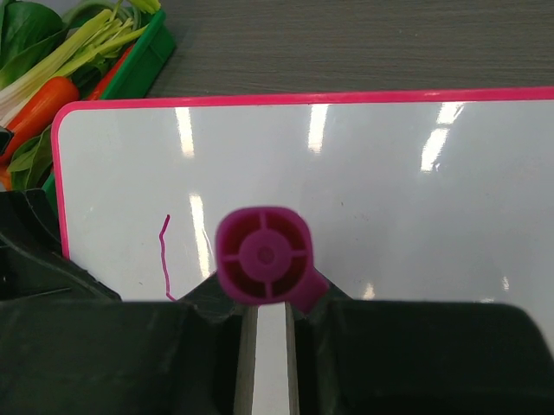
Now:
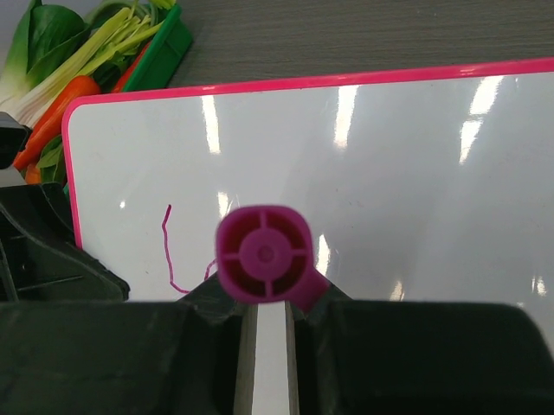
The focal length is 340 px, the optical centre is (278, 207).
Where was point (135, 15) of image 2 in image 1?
[117, 17]
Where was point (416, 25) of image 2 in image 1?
[399, 44]
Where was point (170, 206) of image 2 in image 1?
[168, 216]
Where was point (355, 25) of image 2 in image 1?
[340, 40]
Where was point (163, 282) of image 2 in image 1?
[157, 293]
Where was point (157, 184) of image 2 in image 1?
[156, 194]
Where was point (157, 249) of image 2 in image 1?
[153, 259]
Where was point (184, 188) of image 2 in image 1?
[185, 198]
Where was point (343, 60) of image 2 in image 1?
[329, 74]
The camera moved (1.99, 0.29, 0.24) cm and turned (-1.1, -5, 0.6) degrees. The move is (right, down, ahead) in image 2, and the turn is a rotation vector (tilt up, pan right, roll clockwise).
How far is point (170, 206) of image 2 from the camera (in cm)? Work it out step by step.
Same point in image 1: (168, 216)
Lens distortion: small
With the camera's turn undone = (168, 216) rotated by (1.1, 5, -0.6) degrees = (200, 210)
Shift in x = 200 - 170 = 30 px
Pixels from centre = 200 - 278 = -78 px
Depth = (focal length * move right - pixels from centre * move ahead) / shift = (340 * 1.99 - (-78) * 0.24) / 30 = (676.6 - (-18.72)) / 30 = 695.32 / 30 = 23.2 cm
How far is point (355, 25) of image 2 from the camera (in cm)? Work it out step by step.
Same point in image 1: (340, 40)
Lens distortion: small
With the camera's turn undone = (340, 40) rotated by (1.1, 5, -0.6) degrees = (370, 28)
Shift in x = 370 - 355 = 15 px
Pixels from centre = 370 - 278 = 92 px
Depth = (focal length * move right - pixels from centre * move ahead) / shift = (340 * 1.99 - 92 * 0.24) / 15 = (676.6 - 22.08) / 15 = 654.52 / 15 = 43.6 cm
